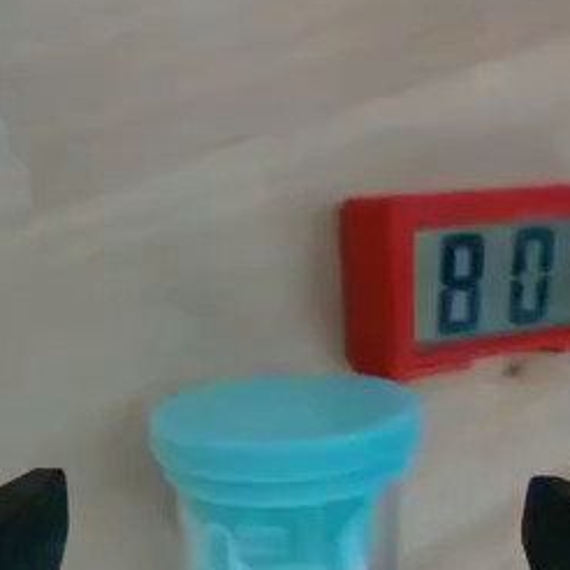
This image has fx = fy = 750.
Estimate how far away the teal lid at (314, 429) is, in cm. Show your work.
Real size ≈ 4.4 cm
Edges: (151, 435), (417, 426)
Apparent size = √((417 - 151)² + (435 - 426)²) = 266 px
Depth = focal length · real size / apparent size = 750 · 4.4 / 266 = 12.4 cm
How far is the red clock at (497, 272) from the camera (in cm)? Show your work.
Real size ≈ 3.2 cm
Edges: (493, 192), (503, 354)
Apparent size = √((503 - 493)² + (354 - 192)²) = 162 px
Depth = focal length · real size / apparent size = 750 · 3.2 / 162 = 14.8 cm
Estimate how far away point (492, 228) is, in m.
0.144
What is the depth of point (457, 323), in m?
0.144
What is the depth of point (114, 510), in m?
0.140
